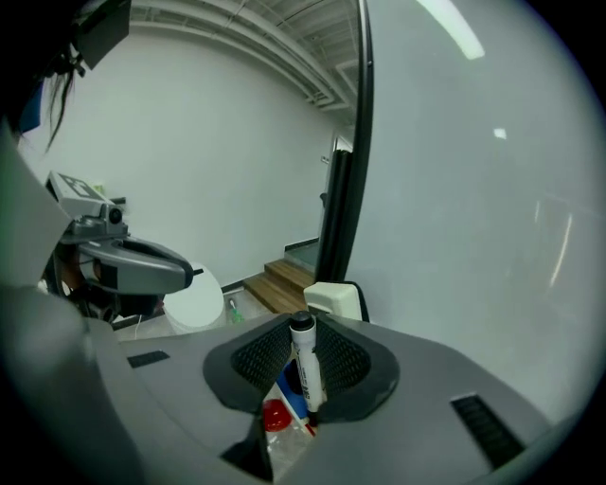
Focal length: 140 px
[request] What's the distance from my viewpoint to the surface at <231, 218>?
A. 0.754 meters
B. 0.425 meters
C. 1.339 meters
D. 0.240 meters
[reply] C
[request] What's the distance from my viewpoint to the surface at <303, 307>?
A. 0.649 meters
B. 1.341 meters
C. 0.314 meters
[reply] B
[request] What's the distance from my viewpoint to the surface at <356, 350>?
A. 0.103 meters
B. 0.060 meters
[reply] B
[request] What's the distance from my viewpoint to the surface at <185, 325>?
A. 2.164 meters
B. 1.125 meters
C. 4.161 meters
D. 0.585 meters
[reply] D
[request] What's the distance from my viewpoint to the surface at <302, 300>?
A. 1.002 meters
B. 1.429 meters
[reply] B
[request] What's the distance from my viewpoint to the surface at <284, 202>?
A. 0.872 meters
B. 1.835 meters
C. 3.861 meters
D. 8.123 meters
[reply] B
